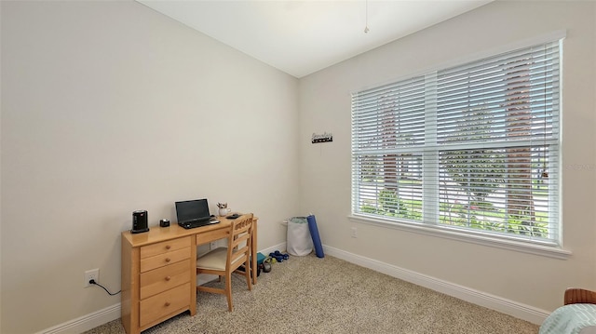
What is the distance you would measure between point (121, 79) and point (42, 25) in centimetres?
51

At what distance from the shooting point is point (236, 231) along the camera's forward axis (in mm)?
1979

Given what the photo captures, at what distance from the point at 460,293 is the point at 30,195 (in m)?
3.61

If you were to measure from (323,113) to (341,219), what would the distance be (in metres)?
1.55

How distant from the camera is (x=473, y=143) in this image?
2043mm

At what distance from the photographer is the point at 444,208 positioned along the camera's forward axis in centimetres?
224

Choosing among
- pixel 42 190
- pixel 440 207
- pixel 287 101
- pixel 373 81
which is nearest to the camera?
pixel 42 190

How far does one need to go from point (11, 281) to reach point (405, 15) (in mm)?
3756

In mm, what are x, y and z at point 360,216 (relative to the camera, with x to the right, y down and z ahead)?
(826, 649, 2846)

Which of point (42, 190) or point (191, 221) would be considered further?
point (191, 221)

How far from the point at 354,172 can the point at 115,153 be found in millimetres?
2576

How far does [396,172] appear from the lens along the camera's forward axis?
259 cm

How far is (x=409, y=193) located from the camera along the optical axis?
248 cm

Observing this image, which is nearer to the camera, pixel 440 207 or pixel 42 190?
pixel 42 190

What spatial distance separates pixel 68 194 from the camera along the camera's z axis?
1.64 meters

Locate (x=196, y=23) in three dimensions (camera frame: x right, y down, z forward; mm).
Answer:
(-1053, -1494, 2256)

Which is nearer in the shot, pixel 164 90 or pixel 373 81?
pixel 164 90

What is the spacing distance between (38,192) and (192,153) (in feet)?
3.63

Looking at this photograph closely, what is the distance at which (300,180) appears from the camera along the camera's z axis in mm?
3564

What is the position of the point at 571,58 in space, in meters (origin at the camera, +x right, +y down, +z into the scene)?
(2.05, -0.82, 1.63)

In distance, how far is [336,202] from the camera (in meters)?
3.09

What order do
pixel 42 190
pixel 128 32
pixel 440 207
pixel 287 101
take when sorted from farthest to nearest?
pixel 287 101
pixel 440 207
pixel 128 32
pixel 42 190

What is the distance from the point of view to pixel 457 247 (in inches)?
83.0
